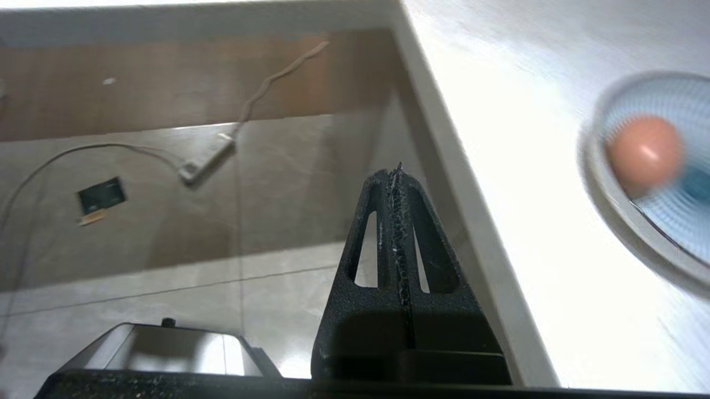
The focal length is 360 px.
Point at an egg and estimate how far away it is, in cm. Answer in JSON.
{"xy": [644, 154], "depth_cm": 25.1}
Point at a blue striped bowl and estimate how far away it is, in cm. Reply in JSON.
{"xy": [674, 223], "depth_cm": 24.1}
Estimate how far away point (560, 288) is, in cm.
21.9
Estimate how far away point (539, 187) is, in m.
0.254
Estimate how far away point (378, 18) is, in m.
0.372
